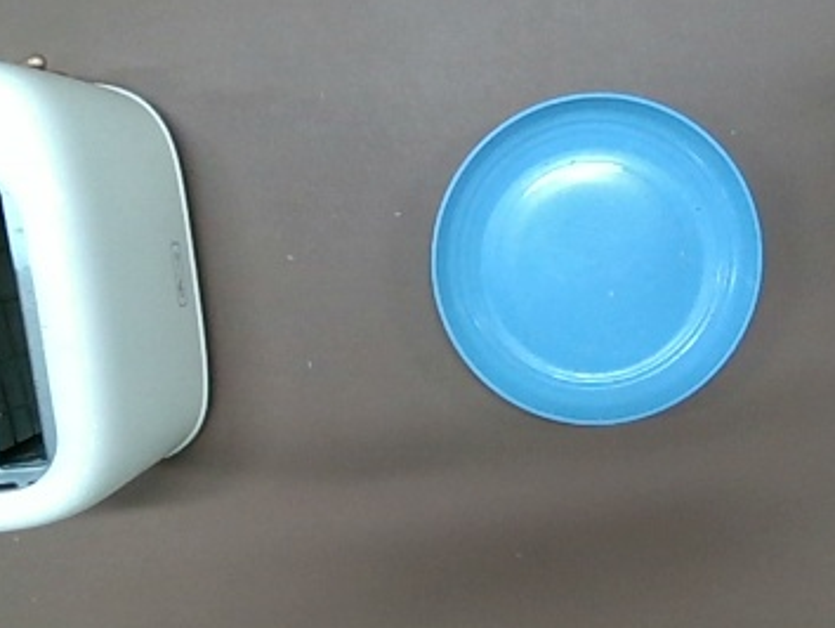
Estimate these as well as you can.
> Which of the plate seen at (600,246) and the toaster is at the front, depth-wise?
The toaster.
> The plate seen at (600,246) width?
19.8 cm.
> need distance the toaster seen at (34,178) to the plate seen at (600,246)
31.5 cm.
